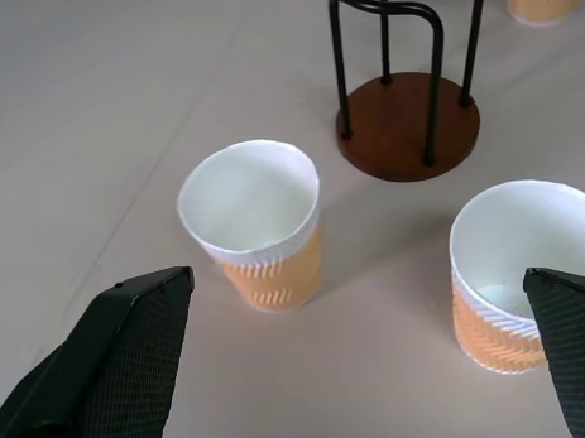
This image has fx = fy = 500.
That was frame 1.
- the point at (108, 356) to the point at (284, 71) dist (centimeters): 38
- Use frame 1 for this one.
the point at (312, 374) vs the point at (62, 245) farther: point at (62, 245)
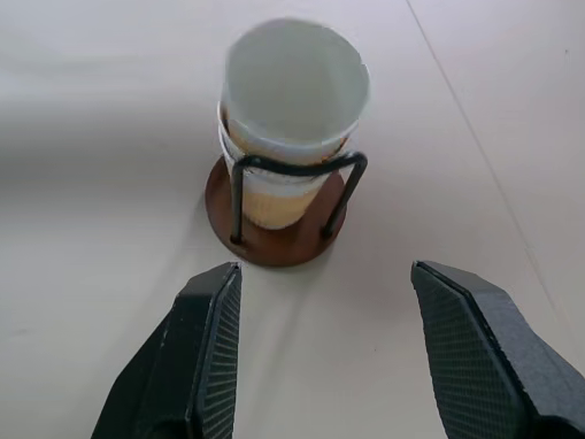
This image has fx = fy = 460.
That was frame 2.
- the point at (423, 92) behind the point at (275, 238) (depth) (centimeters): 8
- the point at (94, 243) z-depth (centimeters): 31
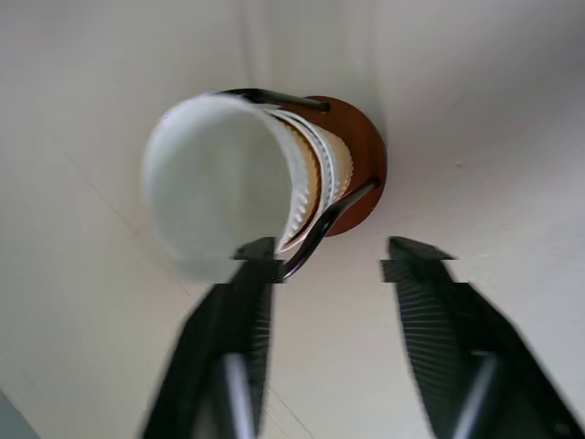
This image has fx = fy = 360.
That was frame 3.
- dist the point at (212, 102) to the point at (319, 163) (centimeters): 5
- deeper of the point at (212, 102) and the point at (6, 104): point at (6, 104)
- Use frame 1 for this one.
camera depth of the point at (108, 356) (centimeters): 7
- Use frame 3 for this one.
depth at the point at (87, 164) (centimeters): 36
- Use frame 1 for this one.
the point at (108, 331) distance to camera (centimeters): 7
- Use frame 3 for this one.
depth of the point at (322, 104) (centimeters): 25
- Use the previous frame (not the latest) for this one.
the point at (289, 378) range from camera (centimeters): 29
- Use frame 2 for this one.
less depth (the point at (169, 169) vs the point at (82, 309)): point at (82, 309)
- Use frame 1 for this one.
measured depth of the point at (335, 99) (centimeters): 39
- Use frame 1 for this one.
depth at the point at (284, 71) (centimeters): 42
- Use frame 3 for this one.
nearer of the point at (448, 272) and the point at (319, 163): point at (448, 272)
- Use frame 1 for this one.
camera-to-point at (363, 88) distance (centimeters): 39
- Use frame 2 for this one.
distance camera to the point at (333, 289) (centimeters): 32
